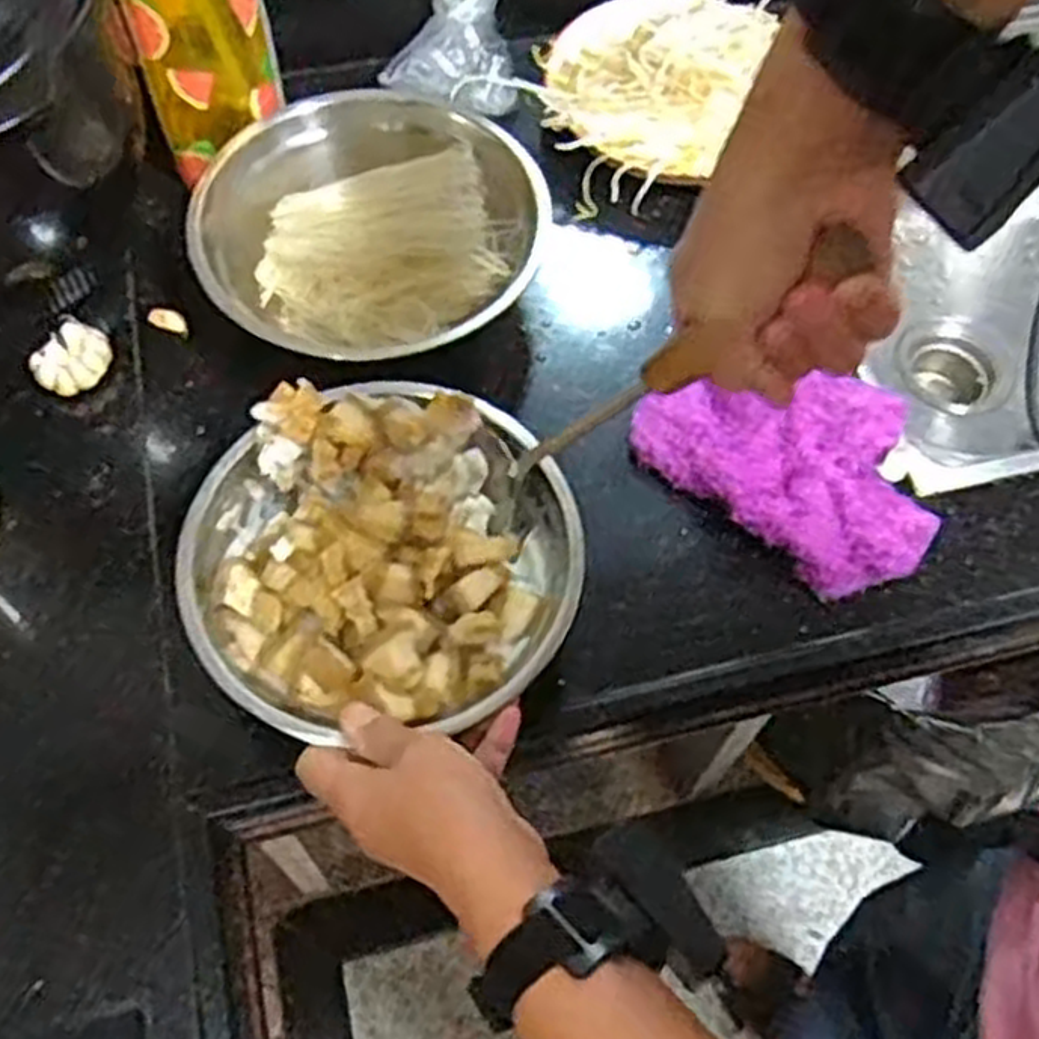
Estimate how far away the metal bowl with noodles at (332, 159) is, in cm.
72.8
